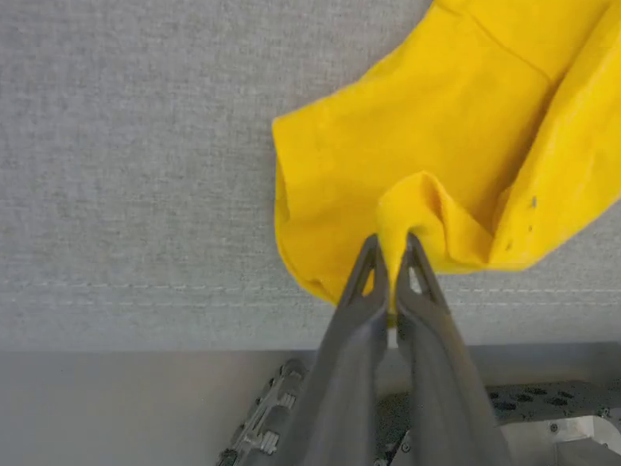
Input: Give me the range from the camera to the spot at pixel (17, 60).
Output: It's 5.4 inches away.
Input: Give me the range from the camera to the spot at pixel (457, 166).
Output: It's 5.5 inches away.
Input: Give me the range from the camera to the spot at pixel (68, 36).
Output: It's 5.3 inches away.
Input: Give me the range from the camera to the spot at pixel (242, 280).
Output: It's 6.0 inches away.
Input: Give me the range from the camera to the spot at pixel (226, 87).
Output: It's 5.5 inches away.
